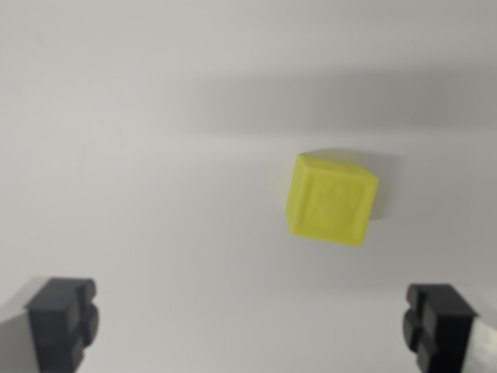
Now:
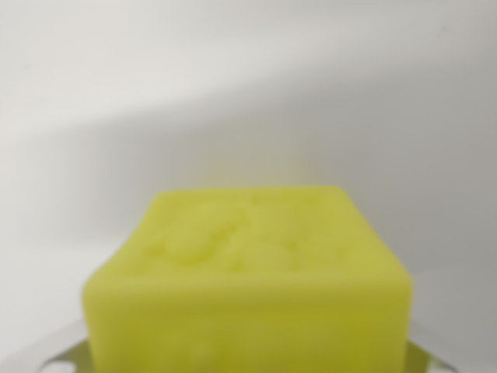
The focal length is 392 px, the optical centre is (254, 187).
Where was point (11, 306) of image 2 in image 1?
[208, 197]
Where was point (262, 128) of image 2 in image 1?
[336, 140]
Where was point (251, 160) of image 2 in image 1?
[328, 152]
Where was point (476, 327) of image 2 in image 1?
[406, 243]
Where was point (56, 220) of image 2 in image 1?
[242, 162]
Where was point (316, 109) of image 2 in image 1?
[358, 137]
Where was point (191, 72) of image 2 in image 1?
[314, 114]
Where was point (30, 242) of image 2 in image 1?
[228, 170]
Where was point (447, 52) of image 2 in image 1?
[411, 125]
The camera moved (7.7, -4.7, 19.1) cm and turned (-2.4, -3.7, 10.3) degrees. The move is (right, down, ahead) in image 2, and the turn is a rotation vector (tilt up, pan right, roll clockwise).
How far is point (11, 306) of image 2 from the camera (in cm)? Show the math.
Match in image 1: (208, 197)
Lens distortion: small
With the camera's turn undone = (208, 197) rotated by (2.4, 3.7, -10.3) degrees = (234, 186)
Disparity in x = 234 - 11 = 223 px
Pixels from centre = 234 - 254 = -20 px
Depth = (focal length * move right - pixels from centre * move ahead) / disparity = (392 * 7.7 - (-20) * 19.1) / 223 = (3018.4 - (-382)) / 223 = 3400.4 / 223 = 15.2 cm
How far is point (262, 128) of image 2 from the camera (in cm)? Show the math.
Match in image 1: (336, 140)
Lens distortion: small
With the camera's turn undone = (336, 140) rotated by (2.4, 3.7, -10.3) degrees = (352, 106)
Disparity in x = 352 - 262 = 90 px
Pixels from centre = 352 - 254 = 98 px
Depth = (focal length * move right - pixels from centre * move ahead) / disparity = (392 * 7.7 - 98 * 19.1) / 90 = (3018.4 - 1871.8) / 90 = 1146.6 / 90 = 12.7 cm
